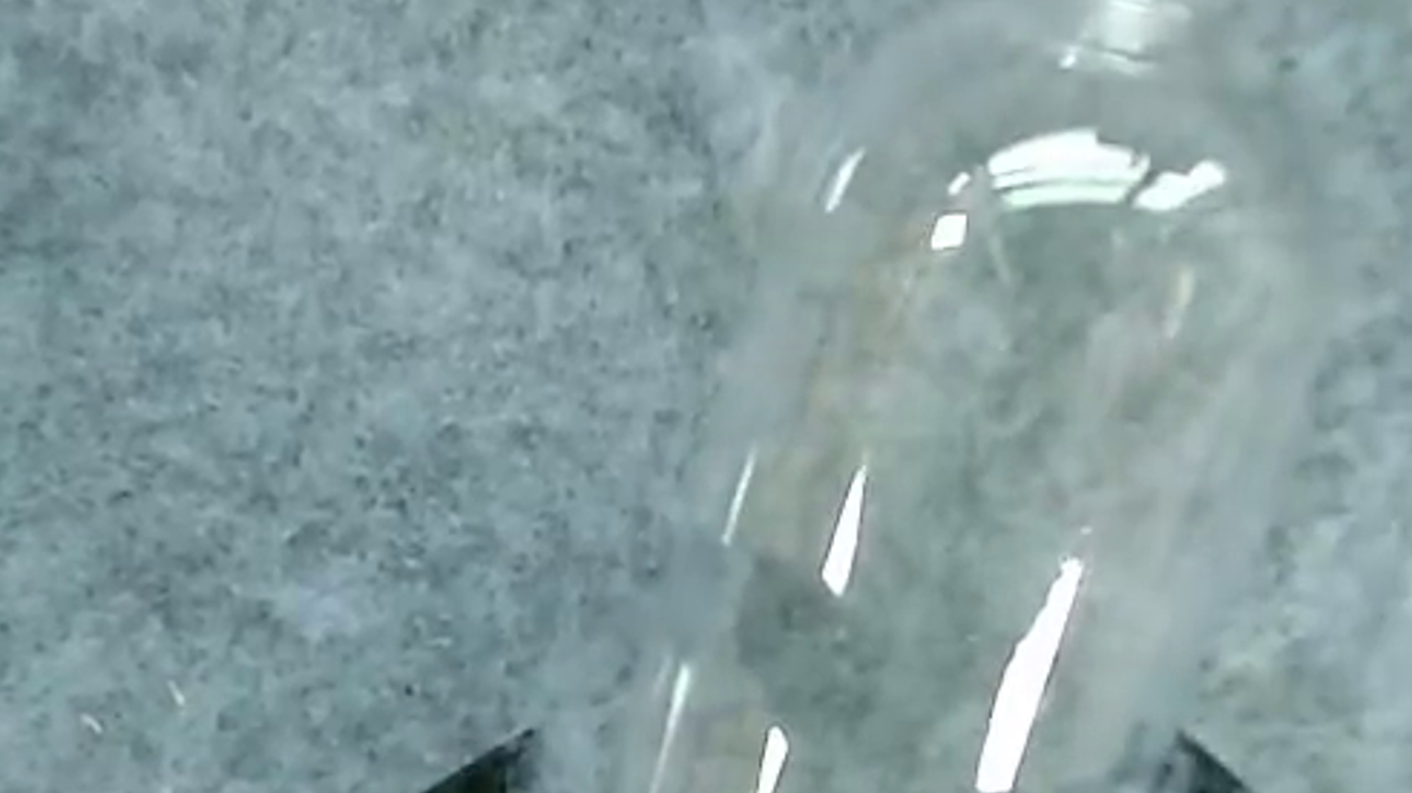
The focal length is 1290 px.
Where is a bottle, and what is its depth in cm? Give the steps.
Pixel: (1007, 415)
Opposite edges: (693, 498), (1200, 649)
Apparent span = √((1200 - 693)² + (649 - 498)²) = 529 px
Actual span ≈ 4.8 cm
Distance from the camera = focal length · actual span / apparent span = 1290 · 4.8 / 529 = 11.7 cm
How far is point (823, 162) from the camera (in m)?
0.116
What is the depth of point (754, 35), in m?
0.115
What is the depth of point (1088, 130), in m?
0.111
